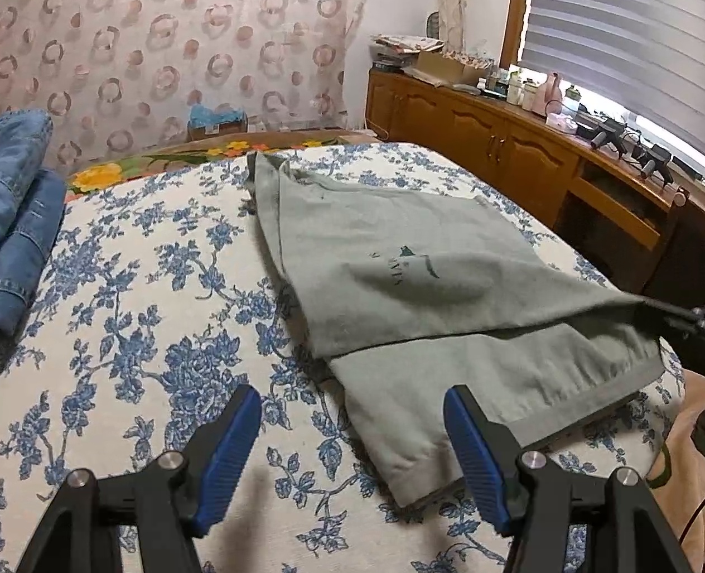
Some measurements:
**whats closer to the camera the spot at pixel (603, 442) or the spot at pixel (578, 110)**
The spot at pixel (603, 442)

**Which is closest to the camera between the spot at pixel (346, 461) and the spot at pixel (135, 96)?**
The spot at pixel (346, 461)

**depth from camera for the spot at pixel (563, 344)**
~0.163 m

**In this picture, how far from the camera is the spot at pixel (472, 298)?**
~0.177 m

**How far is the spot at pixel (578, 110) located from the spot at pixel (563, 344)?**
~1.623 m

